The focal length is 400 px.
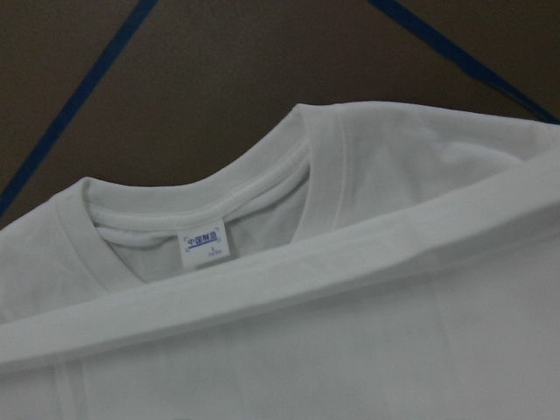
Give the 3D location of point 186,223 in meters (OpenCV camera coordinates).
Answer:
(-0.060, 0.009, 0.255)

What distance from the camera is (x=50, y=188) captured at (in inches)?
10.64

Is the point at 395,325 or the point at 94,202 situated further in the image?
the point at 94,202

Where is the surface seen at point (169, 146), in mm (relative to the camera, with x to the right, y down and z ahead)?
(-72, -40, 262)

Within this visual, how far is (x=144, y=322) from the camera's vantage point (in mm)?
254

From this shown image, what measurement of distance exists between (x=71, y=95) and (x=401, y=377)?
0.903ft

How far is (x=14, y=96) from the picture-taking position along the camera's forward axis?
0.907 feet

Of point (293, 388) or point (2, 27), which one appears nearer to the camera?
point (293, 388)

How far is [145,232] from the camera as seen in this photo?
25.7cm

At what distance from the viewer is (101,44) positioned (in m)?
0.270

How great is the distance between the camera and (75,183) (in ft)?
0.880

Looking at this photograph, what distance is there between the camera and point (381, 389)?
0.237 metres

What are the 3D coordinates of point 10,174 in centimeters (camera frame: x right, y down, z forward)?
(-18.4, -2.3, 27.4)

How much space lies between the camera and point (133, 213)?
25.8 centimetres

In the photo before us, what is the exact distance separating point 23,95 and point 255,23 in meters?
0.166

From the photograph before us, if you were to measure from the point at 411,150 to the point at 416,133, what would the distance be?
10 mm

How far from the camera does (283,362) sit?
0.245 metres

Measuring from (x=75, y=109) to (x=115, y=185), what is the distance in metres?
0.061

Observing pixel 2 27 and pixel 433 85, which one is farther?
pixel 2 27

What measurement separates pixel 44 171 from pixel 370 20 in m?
0.233

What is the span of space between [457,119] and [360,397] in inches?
6.74
